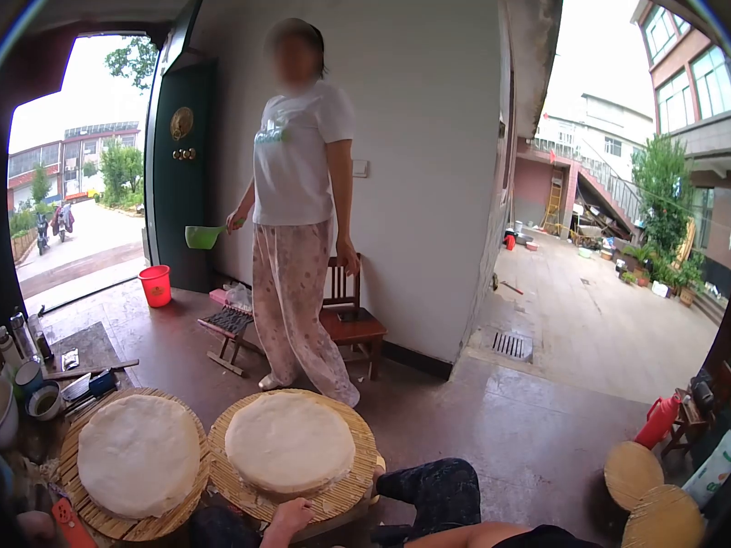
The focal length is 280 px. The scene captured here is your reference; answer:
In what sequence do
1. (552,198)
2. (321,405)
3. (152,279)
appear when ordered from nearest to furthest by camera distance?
(321,405) < (152,279) < (552,198)

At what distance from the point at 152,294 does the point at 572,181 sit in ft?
22.20

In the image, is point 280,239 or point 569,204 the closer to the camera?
point 280,239

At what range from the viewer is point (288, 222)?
2.799ft

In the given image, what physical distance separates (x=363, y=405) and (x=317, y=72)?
1.41m

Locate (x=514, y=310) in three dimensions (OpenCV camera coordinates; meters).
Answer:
(1.410, 0.340, 2.386)

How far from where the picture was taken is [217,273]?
2.17 metres

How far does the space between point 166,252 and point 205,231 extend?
5.692ft

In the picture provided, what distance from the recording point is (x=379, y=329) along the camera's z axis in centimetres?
133.6

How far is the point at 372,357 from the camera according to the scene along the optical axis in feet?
4.64

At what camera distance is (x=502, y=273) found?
10.719 feet

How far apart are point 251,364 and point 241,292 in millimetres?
704

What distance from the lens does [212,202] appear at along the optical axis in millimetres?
1929

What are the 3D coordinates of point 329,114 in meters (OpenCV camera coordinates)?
(-0.113, -0.495, 0.765)

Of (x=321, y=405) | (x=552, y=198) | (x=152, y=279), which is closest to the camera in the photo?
(x=321, y=405)

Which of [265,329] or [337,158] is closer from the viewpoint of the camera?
[337,158]

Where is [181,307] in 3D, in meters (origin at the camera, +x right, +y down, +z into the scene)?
(-1.597, 0.281, 2.047)

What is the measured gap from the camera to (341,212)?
35.33 inches

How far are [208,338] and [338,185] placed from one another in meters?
1.44

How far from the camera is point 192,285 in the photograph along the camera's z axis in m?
2.23

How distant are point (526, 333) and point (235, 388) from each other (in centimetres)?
216.8

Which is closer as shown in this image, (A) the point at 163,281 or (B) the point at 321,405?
(B) the point at 321,405

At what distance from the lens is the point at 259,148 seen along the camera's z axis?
83.2 centimetres
